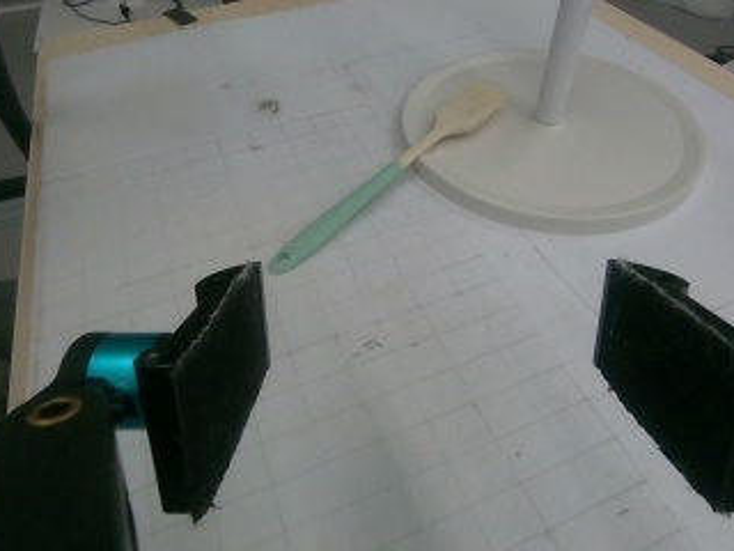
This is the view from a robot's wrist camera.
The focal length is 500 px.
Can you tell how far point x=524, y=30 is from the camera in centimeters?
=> 46.9 centimeters
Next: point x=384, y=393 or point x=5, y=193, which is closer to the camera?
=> point x=384, y=393
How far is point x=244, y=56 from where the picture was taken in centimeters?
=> 45.8 centimeters
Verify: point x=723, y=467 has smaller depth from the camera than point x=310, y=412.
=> yes
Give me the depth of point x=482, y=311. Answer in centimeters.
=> 25.9 centimeters
